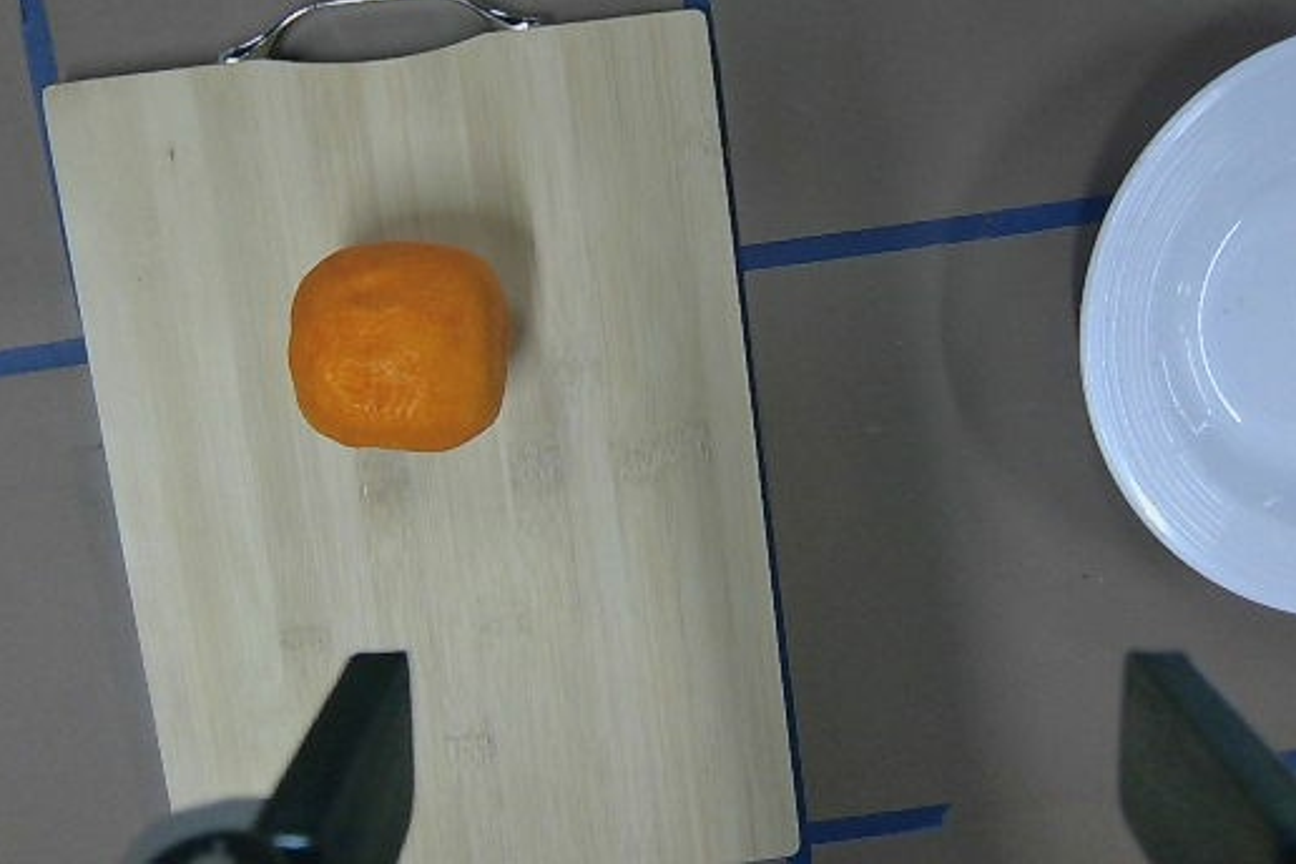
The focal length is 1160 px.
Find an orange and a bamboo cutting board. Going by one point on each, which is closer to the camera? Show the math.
Orange: pixel (400, 325), depth: about 36.8 cm
Bamboo cutting board: pixel (563, 568), depth: about 44.8 cm
Compare the depths: 36.8 < 44.8
Closer: orange
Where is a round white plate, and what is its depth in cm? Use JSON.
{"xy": [1272, 322], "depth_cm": 45.2}
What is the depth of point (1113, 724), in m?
0.48
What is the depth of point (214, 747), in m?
0.45
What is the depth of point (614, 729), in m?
0.46
